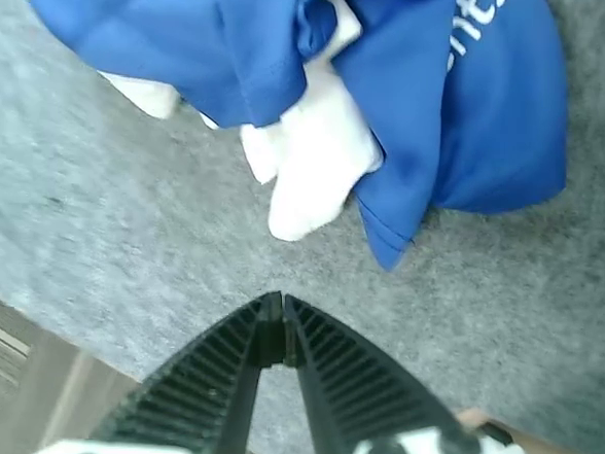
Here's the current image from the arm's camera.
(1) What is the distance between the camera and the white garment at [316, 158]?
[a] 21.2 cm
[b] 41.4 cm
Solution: a
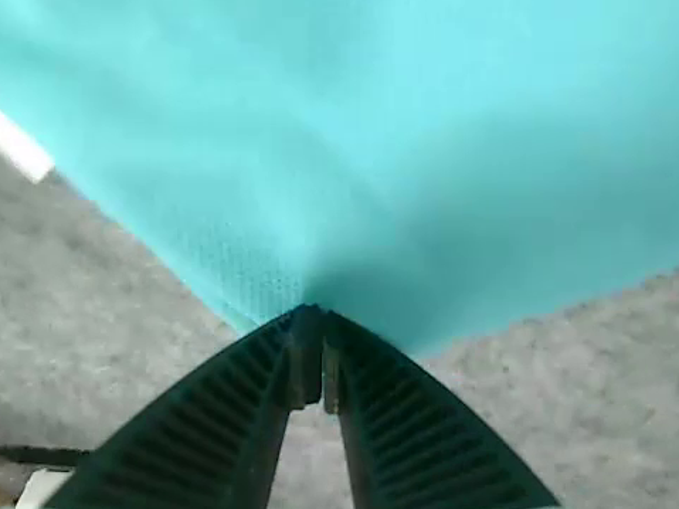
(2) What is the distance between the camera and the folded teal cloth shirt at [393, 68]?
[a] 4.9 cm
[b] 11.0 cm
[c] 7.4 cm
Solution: b
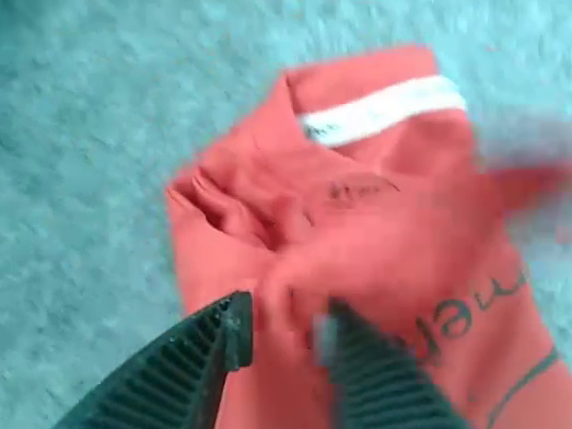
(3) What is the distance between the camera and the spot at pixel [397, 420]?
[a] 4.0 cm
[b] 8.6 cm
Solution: b
